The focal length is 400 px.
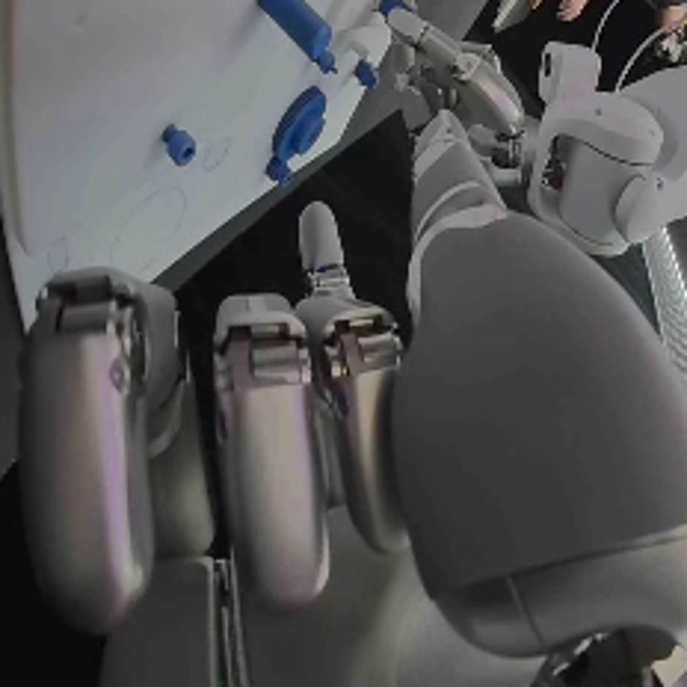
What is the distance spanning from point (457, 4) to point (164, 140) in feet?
1.705

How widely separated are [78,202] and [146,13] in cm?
6.9

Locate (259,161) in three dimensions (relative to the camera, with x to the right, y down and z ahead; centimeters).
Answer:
(-7.4, -11.9, 32.2)

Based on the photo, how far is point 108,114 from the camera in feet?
0.444

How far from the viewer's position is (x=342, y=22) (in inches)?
9.93

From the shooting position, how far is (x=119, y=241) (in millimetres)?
220

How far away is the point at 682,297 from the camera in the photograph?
5.571 feet

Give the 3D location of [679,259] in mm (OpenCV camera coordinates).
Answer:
(2033, -343, 1839)

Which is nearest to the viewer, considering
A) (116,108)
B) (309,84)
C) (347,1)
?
(116,108)

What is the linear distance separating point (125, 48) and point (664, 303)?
2586 millimetres

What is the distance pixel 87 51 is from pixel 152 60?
1.28 inches

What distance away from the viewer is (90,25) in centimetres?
10.3

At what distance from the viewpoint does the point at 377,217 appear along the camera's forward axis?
1028mm

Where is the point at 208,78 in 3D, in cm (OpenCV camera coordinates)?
(-7.0, -9.9, 17.4)

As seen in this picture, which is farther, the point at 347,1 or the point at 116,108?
the point at 347,1

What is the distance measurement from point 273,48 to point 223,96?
0.038 meters

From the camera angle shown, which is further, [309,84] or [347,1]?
[309,84]

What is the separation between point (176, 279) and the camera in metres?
0.332

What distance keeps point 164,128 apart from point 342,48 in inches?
7.63

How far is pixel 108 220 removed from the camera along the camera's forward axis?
0.647ft

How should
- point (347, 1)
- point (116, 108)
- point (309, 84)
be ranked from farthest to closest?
1. point (309, 84)
2. point (347, 1)
3. point (116, 108)

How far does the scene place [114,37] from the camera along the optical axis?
0.114 metres
